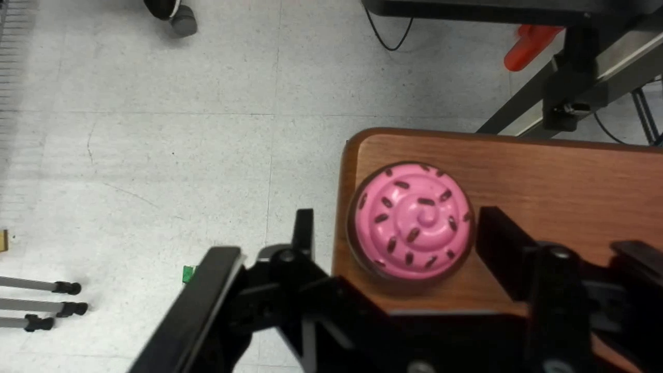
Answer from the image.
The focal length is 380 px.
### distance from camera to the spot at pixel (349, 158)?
Roughly 18.9 cm.

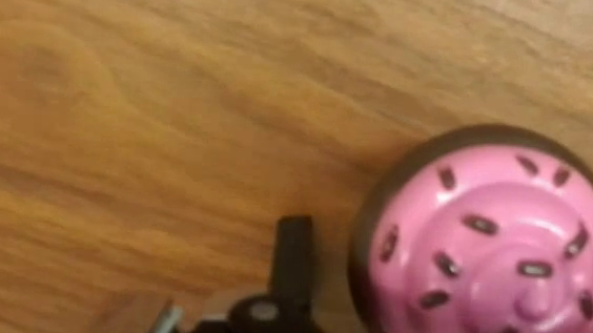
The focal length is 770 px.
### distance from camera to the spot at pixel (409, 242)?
Roughly 13.3 cm.

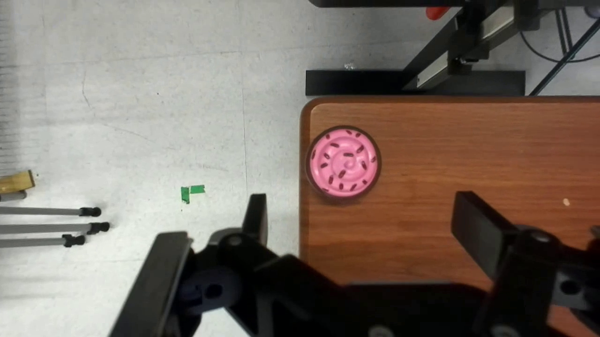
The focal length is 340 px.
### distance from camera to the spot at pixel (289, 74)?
Roughly 98.6 cm.

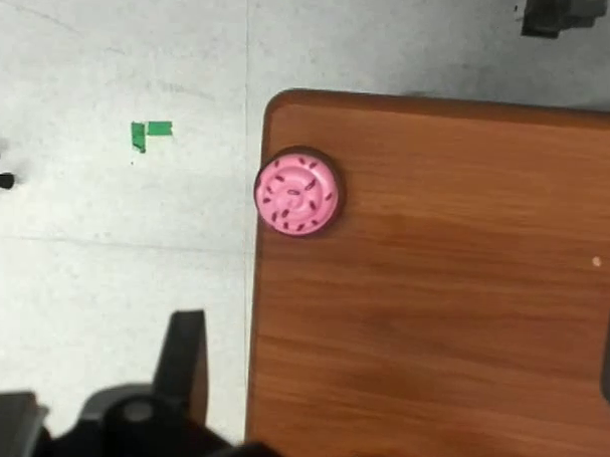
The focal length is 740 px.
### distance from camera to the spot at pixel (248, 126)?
Roughly 117.0 cm.

